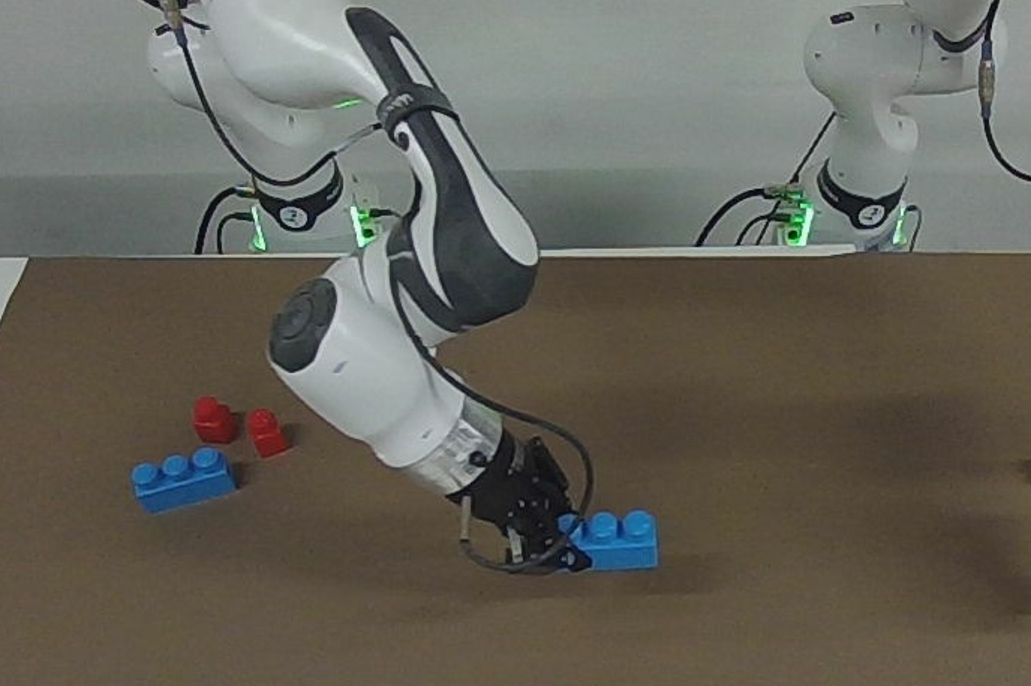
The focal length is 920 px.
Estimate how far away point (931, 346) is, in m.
1.155
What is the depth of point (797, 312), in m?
1.198
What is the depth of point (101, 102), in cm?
173.3
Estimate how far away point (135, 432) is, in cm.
106.3
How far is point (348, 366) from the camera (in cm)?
62.0
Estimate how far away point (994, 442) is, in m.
1.072
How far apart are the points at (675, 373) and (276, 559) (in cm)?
50.8
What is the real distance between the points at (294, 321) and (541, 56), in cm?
123.6
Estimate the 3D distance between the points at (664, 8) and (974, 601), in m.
1.180
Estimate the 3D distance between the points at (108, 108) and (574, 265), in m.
1.102
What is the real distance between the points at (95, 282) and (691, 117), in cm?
113.4
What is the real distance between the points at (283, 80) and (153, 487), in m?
0.486
